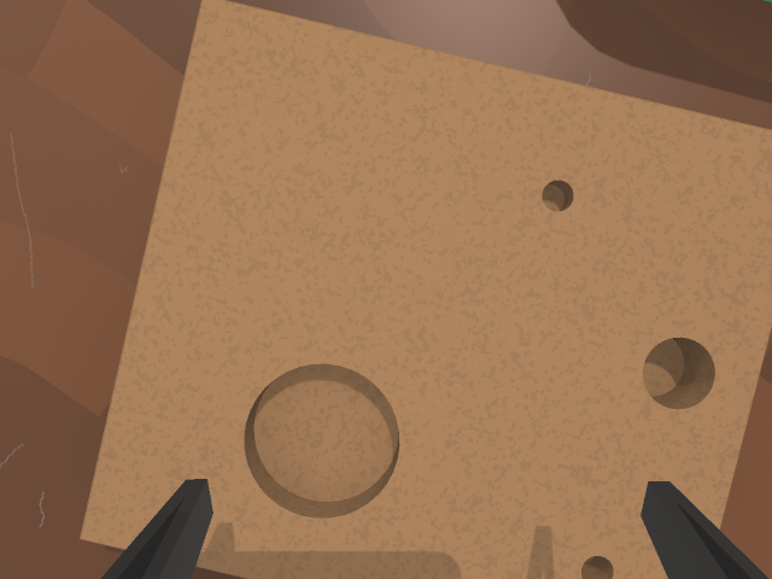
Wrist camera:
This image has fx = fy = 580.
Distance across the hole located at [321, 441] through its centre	3.4 cm
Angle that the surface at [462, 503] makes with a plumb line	90°
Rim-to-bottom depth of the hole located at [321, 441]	0.9 cm
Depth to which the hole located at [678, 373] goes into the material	1.3 cm
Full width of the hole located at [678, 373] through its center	1.5 cm
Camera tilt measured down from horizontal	89°
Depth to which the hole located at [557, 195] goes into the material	0.6 cm
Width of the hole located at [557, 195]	0.7 cm
